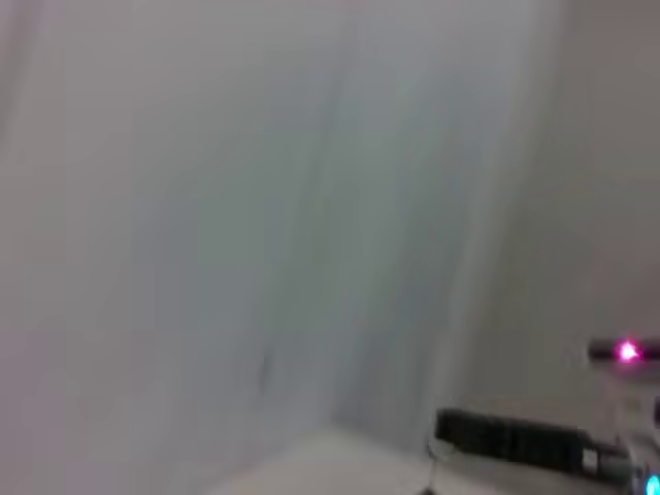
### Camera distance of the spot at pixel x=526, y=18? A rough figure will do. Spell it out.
One thousand one hundred fifty-one millimetres.

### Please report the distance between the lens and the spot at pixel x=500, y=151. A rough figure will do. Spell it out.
One thousand two hundred twenty-three millimetres.

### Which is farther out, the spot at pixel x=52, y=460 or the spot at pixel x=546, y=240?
The spot at pixel x=546, y=240.

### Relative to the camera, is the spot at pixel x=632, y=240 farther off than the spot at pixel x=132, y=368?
Yep.

